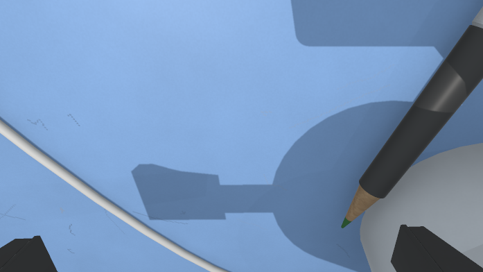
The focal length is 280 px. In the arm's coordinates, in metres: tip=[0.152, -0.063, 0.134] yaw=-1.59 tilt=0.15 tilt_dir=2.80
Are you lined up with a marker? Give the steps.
Marker: at (443, 96)
Going straight down, the gripper lands at: (238, 155)
Gap right in the image ~ 0.076 m
Gap up in the image ~ 0.033 m
Image right, in the arm's axes = (cos(yaw), sin(yaw)) = (cos(-1.59), sin(-1.59)) = (-0.019, -1.000)
Image up, in the arm's axes = (-sin(yaw), cos(yaw)) = (1.000, -0.019)
Move = gap right * image right + gap up * image up = 0.076 * (-0.019, -1.000) + 0.033 * (1.000, -0.019) = (0.032, -0.077) m
New position = tip + move = (0.152, -0.063) + (0.032, -0.077) = (0.184, -0.140) m
Length of the move = sqrt(0.032**2 + (-0.077)**2) = 0.083 m
Lined up (within 0.02 m)? 0.083 >= 0.02, so no
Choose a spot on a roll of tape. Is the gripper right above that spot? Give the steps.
Roll of tape: at (473, 218)
Going straight down, the gripper lands at: (238, 155)
Gap right in the image ~ 0.088 m
Gap up in the image ~ -0.002 m
Image right, in the arm's axes = (cos(yaw), sin(yaw)) = (cos(-1.59), sin(-1.59)) = (-0.019, -1.000)
Image up, in the arm's axes = (-sin(yaw), cos(yaw)) = (1.000, -0.019)
Move = gap right * image right + gap up * image up = 0.088 * (-0.019, -1.000) + (-0.002) * (1.000, -0.019) = (-0.004, -0.088) m
New position = tip + move = (0.152, -0.063) + (-0.004, -0.088) = (0.148, -0.151) m
Length of the move = sqrt((-0.004)**2 + (-0.088)**2) = 0.088 m
Lined up (within 0.02 m)? 0.088 >= 0.02, so no
